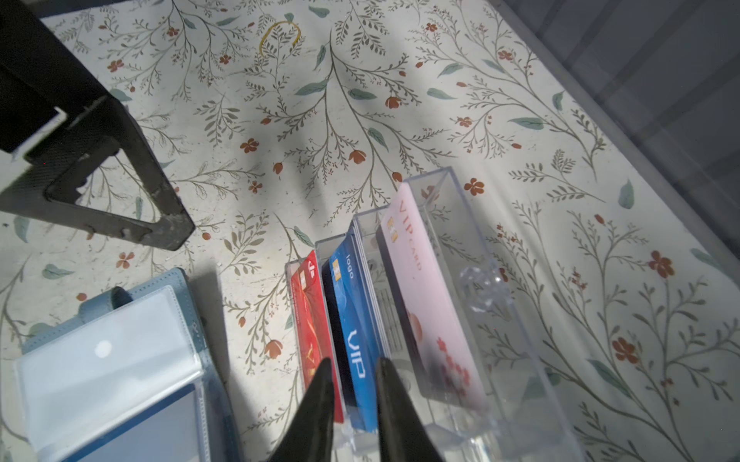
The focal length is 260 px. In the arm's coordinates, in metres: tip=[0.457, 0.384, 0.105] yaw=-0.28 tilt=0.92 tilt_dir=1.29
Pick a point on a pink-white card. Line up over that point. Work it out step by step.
Pink-white card: at (424, 304)
Where the gripper would land: (353, 369)
Gap right in the image ≈ 0.031 m
Gap up in the image ≈ 0.025 m
Image right, in the arm's axes = (cos(yaw), sin(yaw)) = (cos(-0.28), sin(-0.28)) = (0.961, -0.276)
Image up, in the arm's axes = (-sin(yaw), cos(yaw)) = (0.276, 0.961)
Move = gap right × image right + gap up × image up = 0.031 × (0.961, -0.276) + 0.025 × (0.276, 0.961) = (0.037, 0.015) m
New position = tip + move = (0.457, 0.384) + (0.037, 0.015) = (0.494, 0.399) m
Length of the move = √(0.037² + 0.015²) = 0.040 m
Lined up before the move (within 0.02 m)? 0.040 ≥ 0.02, so no
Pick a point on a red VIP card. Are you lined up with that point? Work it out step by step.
Red VIP card: at (312, 320)
Where the gripper would land: (353, 369)
Gap right in the image ≈ -0.024 m
Gap up in the image ≈ 0.024 m
Image right, in the arm's axes = (cos(yaw), sin(yaw)) = (cos(-0.28), sin(-0.28)) = (0.961, -0.276)
Image up, in the arm's axes = (-sin(yaw), cos(yaw)) = (0.276, 0.961)
Move = gap right × image right + gap up × image up = -0.024 × (0.961, -0.276) + 0.024 × (0.276, 0.961) = (-0.016, 0.030) m
New position = tip + move = (0.457, 0.384) + (-0.016, 0.030) = (0.441, 0.414) m
Length of the move = √((-0.016)² + 0.030²) = 0.034 m
Lined up (within 0.02 m)? 0.034 ≥ 0.02, so no
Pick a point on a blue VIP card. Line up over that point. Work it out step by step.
Blue VIP card: at (355, 320)
Where the gripper would land: (353, 369)
Gap right in the image ≈ 0.001 m
Gap up in the image ≈ 0.021 m
Image right, in the arm's axes = (cos(yaw), sin(yaw)) = (cos(-0.28), sin(-0.28)) = (0.961, -0.276)
Image up, in the arm's axes = (-sin(yaw), cos(yaw)) = (0.276, 0.961)
Move = gap right × image right + gap up × image up = 0.001 × (0.961, -0.276) + 0.021 × (0.276, 0.961) = (0.007, 0.020) m
New position = tip + move = (0.457, 0.384) + (0.007, 0.020) = (0.464, 0.404) m
Length of the move = √(0.007² + 0.020²) = 0.021 m
Lined up before the move (within 0.02 m)? 0.021 ≥ 0.02, so no
